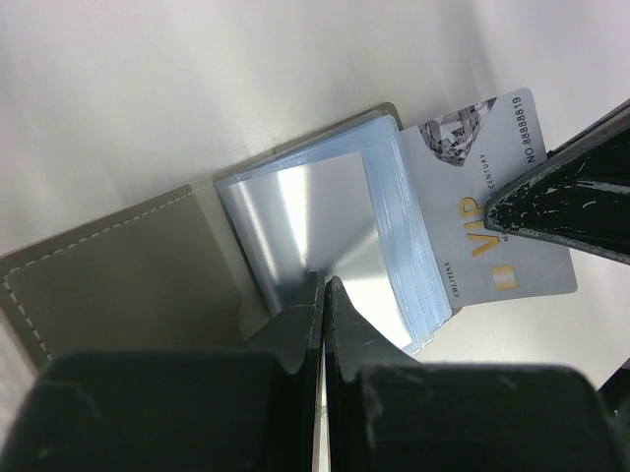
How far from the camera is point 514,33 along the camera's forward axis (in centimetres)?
19.4

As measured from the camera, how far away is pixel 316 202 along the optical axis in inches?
5.66

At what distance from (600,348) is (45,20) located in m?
0.318

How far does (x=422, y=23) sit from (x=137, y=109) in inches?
5.05

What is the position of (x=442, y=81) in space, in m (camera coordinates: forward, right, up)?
(0.178, 0.057, 0.073)

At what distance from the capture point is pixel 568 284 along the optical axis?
155 millimetres

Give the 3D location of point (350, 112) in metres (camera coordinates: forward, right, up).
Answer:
(0.161, 0.013, 0.052)

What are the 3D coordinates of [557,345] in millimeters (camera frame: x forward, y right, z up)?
(221, 138, -63)

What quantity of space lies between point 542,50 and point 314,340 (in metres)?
0.208

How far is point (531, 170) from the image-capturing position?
143 millimetres

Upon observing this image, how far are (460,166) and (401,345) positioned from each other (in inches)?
3.15

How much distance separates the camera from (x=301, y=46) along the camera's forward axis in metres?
0.151

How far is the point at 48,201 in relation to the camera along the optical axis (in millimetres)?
120

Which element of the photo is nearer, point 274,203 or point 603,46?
point 274,203

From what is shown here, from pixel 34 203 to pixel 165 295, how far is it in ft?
0.162

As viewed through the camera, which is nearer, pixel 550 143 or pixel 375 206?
pixel 375 206

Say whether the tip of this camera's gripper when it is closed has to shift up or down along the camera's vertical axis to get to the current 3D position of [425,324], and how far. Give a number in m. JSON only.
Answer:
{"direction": "down", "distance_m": 0.019}

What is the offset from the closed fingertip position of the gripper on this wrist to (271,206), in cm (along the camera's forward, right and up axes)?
(-1.1, -1.9, 3.0)

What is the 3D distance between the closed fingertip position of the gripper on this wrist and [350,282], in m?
0.012

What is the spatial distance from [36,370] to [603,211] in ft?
0.638

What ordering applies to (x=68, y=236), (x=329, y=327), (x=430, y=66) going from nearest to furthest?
(x=329, y=327) → (x=68, y=236) → (x=430, y=66)

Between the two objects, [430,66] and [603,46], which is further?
[603,46]

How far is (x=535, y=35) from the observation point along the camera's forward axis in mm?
200

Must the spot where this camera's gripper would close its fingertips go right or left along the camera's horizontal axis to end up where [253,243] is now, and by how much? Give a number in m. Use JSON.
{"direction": "left", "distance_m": 0.025}

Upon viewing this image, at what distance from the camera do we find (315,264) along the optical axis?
0.148 meters

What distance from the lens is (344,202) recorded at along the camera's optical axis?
0.483 feet

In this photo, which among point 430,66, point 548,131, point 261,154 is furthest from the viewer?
point 548,131
